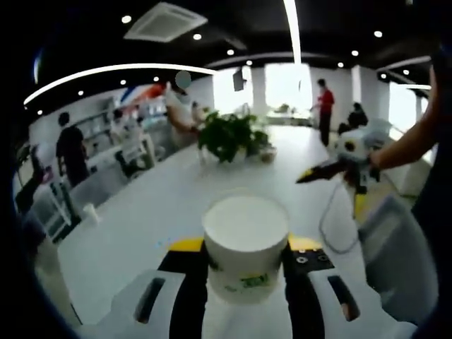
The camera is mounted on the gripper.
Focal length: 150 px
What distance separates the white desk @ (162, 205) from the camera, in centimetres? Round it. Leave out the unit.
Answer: 57
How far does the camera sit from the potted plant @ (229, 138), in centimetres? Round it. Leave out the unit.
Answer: 69
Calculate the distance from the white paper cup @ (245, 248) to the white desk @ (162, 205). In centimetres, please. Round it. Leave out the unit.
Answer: 60
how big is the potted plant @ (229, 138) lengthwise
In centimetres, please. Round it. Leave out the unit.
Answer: 38
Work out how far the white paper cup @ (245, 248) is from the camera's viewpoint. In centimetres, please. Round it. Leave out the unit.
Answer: 7
